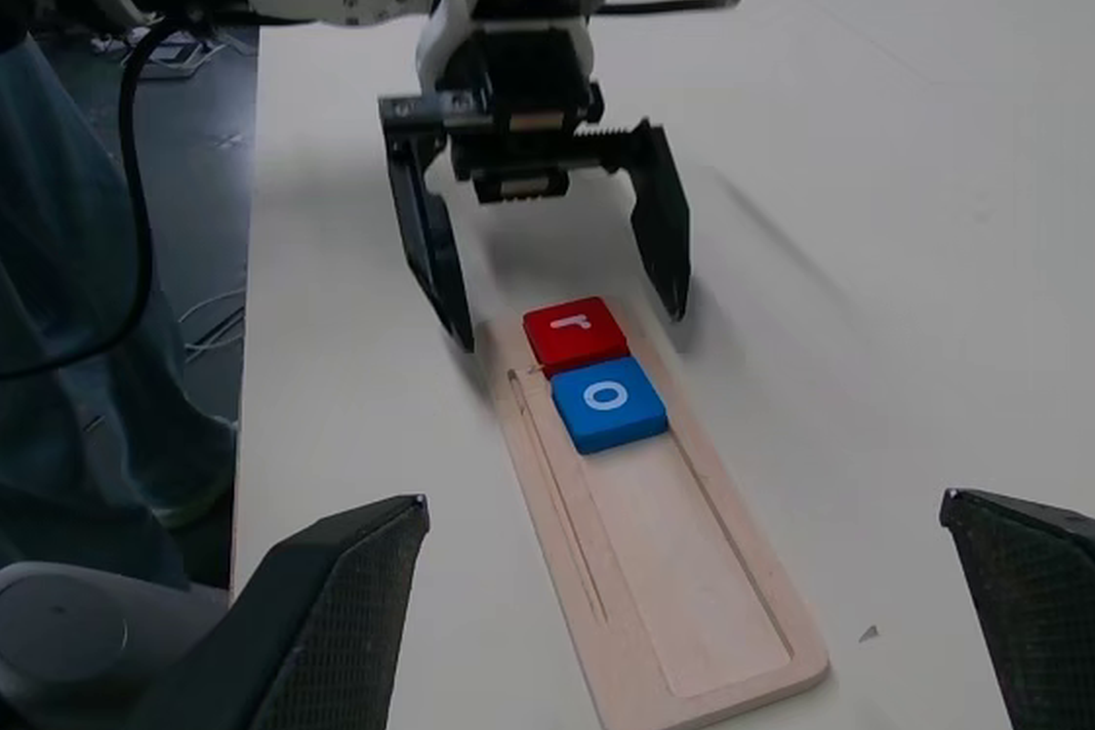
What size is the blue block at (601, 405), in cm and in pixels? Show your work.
Physical span ≈ 3.2 cm
Edges: (563, 417), (655, 390)
Span in pixels = √((655 - 563)² + (417 - 390)²) = 96 px
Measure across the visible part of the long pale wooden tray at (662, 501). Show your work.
Physical span ≈ 6.2 cm
Edges: (542, 544), (728, 478)
Span in pixels = √((728 - 542)² + (544 - 478)²) = 197 px
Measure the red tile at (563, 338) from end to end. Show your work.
Physical span ≈ 3.1 cm
Edges: (532, 347), (614, 324)
Span in pixels = √((614 - 532)² + (347 - 324)²) = 85 px
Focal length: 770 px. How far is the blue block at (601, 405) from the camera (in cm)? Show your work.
Depth = focal length · physical span / span in pixels = 770 · 3.2 / 96 = 25.7 cm
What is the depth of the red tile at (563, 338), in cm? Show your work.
Depth = focal length · physical span / span in pixels = 770 · 3.1 / 85 = 28.1 cm
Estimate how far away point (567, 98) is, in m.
0.255
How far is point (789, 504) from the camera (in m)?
0.242
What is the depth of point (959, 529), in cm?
9.9
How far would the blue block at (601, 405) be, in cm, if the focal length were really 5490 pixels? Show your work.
Depth = focal length · physical span / span in pixels = 5490 · 3.2 / 96 = 183.0 cm
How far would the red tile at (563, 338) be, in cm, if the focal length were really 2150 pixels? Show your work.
Depth = focal length · physical span / span in pixels = 2150 · 3.1 / 85 = 78.4 cm
